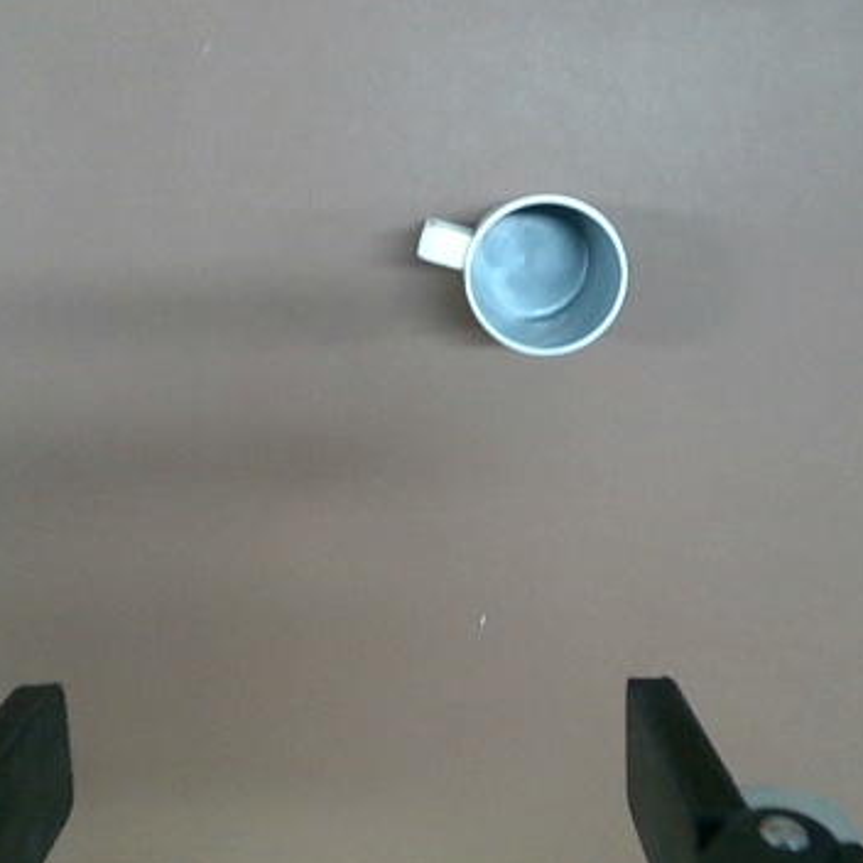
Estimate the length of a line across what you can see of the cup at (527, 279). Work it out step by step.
Actual span ≈ 9.8 cm
Edges: (467, 293), (625, 257)
Span in the image = √((625 − 467)² + (293 − 257)²) = 162 px
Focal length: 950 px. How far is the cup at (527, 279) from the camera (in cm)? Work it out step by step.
Depth = focal length × actual span / span in the image = 950 × 9.8 / 162 = 57.5 cm
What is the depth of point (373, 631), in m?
0.62
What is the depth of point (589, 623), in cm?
61.8
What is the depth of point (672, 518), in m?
0.60
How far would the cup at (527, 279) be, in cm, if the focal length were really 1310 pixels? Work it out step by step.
Depth = focal length × actual span / span in the image = 1310 × 9.8 / 162 = 79.2 cm
